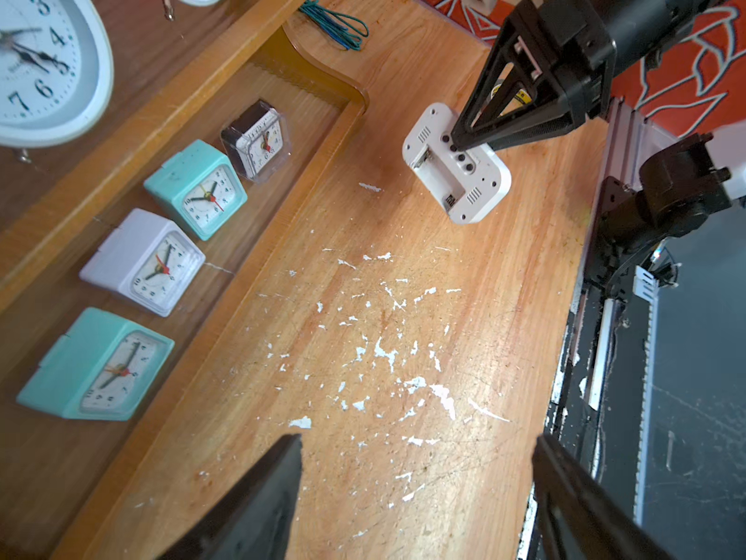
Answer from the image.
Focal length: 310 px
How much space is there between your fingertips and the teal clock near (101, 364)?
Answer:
22.2 cm
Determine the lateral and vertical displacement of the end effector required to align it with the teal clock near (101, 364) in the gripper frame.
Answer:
19.7 cm to the left, then 5.1 cm down
